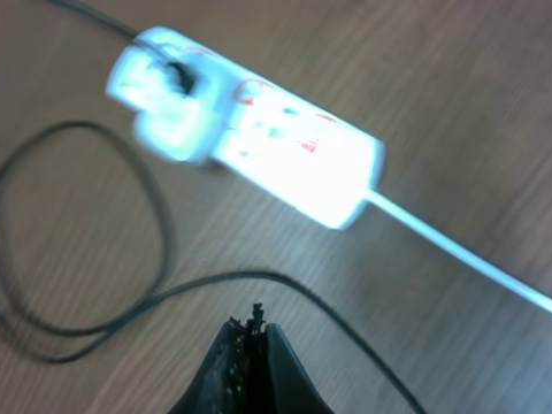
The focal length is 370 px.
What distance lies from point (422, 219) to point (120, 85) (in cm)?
24.6

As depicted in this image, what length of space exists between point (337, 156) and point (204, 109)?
3.57 inches

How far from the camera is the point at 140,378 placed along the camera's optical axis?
29.1cm

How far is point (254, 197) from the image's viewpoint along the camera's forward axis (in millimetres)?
282

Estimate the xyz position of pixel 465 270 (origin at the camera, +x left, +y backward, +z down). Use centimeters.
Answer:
(-12.3, -24.8, 4.2)

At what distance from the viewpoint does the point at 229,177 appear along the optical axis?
288 millimetres

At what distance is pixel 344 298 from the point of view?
0.863 ft

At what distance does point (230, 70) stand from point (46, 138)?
0.192 metres

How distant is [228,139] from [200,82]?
4.2cm

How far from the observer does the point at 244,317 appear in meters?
0.277

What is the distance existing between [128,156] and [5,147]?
0.448 feet

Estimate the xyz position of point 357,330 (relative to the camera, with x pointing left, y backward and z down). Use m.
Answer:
(-0.056, -0.260, 0.085)

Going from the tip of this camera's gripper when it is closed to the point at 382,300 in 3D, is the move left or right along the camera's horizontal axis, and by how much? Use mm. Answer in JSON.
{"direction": "right", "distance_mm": 77}

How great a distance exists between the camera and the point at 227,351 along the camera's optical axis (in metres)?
0.073

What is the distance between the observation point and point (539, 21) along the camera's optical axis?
251 mm

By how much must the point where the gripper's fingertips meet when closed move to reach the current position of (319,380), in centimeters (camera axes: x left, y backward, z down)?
(-3.4, -16.8, 8.7)

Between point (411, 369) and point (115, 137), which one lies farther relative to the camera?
point (115, 137)

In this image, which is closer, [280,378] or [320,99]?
[280,378]

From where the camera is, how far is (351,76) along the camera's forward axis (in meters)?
0.274

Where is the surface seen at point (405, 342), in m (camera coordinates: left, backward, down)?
(-0.086, -0.253, 0.090)

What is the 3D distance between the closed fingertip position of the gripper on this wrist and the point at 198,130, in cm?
17.1

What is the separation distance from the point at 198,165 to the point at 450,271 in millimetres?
197

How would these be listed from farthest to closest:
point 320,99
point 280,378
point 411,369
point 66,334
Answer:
point 66,334 → point 320,99 → point 411,369 → point 280,378

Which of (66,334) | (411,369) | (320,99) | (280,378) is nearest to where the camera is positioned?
(280,378)

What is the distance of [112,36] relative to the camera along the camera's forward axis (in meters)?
0.323

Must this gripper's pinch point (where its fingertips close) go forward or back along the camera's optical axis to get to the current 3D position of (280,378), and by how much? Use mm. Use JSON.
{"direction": "back", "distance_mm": 31}

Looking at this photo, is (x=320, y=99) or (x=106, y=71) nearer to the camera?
(x=320, y=99)
